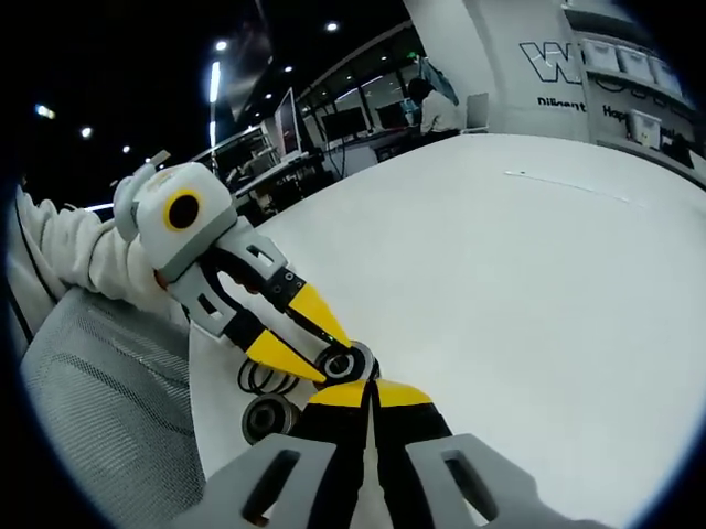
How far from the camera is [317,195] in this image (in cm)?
60.5

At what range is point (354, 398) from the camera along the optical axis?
8.5cm

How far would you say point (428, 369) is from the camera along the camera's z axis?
0.134 meters

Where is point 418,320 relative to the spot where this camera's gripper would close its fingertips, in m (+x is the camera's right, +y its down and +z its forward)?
(0.039, -0.025, 0.045)

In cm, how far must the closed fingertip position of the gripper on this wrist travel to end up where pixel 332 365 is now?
2.6

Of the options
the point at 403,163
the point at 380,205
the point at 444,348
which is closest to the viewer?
the point at 444,348

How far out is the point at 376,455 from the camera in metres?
0.098

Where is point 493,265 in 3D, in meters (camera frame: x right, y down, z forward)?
(0.118, -0.006, 0.187)

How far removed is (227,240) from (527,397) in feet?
0.739

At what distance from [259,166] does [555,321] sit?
12.630 ft

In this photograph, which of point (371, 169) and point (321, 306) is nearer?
point (321, 306)

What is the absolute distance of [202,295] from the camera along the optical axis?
135 millimetres

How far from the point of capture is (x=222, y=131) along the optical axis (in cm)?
324.6

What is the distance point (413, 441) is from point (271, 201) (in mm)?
3538

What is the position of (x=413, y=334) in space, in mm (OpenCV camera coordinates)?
(37, 45, 161)

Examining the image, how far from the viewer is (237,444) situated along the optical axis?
4.62 inches

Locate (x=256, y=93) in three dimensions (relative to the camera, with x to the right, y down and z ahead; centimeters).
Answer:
(-36.1, -61.0, 56.8)

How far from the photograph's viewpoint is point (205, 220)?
131 mm

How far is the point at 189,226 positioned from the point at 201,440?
0.564 feet

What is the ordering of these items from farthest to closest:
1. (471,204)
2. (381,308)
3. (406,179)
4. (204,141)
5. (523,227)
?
(204,141)
(406,179)
(471,204)
(523,227)
(381,308)

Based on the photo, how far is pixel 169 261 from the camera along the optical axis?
0.116m

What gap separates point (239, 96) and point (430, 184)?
0.807m

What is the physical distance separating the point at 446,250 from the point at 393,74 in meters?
3.682

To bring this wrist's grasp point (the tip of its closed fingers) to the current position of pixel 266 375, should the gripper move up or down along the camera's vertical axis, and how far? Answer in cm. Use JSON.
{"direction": "down", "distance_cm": 2.4}

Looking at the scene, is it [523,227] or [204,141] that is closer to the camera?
[523,227]

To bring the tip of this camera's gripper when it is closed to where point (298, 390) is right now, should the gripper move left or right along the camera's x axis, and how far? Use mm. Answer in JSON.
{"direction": "left", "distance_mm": 50}

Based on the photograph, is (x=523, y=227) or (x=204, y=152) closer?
(x=523, y=227)
